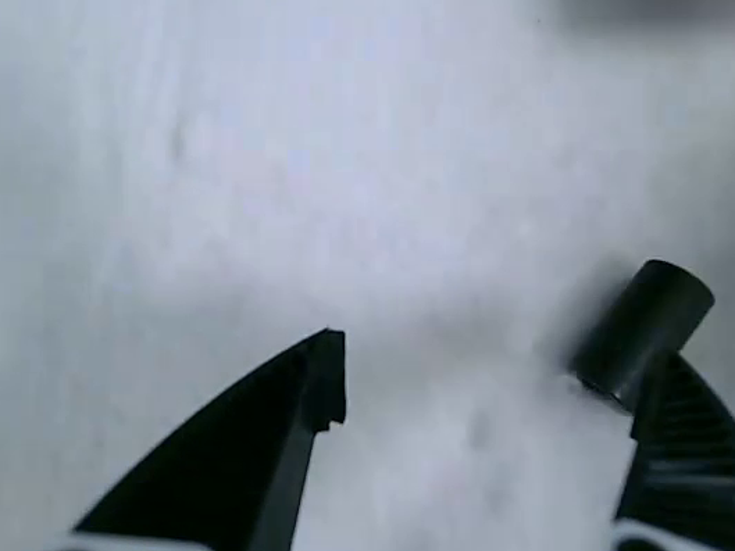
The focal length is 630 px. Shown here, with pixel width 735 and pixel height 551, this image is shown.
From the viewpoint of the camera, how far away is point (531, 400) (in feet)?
0.511

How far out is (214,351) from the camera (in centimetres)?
16.6

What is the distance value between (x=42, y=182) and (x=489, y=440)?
0.143 metres

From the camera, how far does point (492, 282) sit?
163mm

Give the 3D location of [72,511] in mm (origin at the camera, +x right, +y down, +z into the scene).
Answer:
(-73, 59, 160)

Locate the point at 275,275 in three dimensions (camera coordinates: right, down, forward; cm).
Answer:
(-2.5, 0.0, 16.9)

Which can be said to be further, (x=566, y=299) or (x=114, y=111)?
(x=114, y=111)

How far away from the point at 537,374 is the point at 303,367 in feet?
0.219

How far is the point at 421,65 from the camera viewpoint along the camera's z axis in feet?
0.585

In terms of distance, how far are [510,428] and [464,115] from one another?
85mm

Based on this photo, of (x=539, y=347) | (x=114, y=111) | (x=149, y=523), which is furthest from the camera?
(x=114, y=111)

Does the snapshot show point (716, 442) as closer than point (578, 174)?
Yes

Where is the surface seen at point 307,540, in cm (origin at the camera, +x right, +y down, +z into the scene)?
(-1.4, 6.4, 15.3)

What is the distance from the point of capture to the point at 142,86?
18.5cm

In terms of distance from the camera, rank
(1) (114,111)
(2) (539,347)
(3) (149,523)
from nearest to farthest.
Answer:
(3) (149,523)
(2) (539,347)
(1) (114,111)

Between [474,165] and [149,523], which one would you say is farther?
[474,165]

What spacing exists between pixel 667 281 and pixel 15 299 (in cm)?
16.8

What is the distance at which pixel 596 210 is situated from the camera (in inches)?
6.48

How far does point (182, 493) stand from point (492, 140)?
12.3 cm

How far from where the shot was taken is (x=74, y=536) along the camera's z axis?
78mm

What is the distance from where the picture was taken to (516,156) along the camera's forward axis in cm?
17.0

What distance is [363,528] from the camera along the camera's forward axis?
0.500 feet

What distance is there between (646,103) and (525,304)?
6.6 cm
